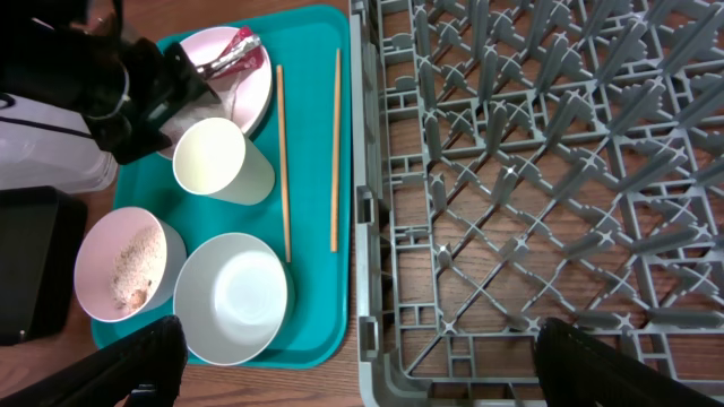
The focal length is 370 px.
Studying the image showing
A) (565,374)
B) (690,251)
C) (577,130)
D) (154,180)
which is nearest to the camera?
(565,374)

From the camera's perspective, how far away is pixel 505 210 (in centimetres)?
33.9

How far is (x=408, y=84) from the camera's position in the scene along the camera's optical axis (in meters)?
0.38

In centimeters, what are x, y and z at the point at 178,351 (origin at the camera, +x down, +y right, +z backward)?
(3.8, -4.6, -9.2)

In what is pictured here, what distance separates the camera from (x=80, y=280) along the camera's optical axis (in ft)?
1.29

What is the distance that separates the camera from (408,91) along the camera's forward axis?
0.39 m

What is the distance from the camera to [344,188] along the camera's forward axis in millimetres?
384

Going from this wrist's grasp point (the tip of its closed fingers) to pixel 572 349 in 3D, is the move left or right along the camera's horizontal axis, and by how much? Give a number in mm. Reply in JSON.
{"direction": "right", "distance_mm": 47}

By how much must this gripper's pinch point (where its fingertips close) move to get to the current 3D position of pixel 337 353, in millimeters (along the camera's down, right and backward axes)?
(109, -20, -254)

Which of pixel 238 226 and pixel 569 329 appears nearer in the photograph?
pixel 569 329

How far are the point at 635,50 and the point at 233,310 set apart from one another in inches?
17.87

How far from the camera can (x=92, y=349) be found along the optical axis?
421 mm

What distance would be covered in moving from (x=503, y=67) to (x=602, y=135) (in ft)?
0.35

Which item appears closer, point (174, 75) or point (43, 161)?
point (174, 75)

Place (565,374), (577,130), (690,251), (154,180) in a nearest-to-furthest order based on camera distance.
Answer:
(565,374)
(690,251)
(577,130)
(154,180)

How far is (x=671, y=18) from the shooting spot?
339 mm

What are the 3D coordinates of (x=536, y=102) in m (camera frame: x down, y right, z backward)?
(-0.096, 0.172, -0.352)

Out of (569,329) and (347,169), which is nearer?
(569,329)

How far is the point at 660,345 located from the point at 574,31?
0.937ft

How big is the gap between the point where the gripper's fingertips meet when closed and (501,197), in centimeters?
24.3

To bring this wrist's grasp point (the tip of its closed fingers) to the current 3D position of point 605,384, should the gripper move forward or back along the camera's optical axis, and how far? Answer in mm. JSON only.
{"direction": "back", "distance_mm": 26}

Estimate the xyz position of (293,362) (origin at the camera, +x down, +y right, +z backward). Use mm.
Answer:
(150, -61, -342)

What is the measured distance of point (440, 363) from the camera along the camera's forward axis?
31.7cm

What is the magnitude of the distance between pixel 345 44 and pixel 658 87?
1.006 ft

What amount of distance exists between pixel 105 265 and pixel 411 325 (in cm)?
35.2

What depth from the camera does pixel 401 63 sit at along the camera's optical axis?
15.91 inches

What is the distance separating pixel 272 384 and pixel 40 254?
0.37 m
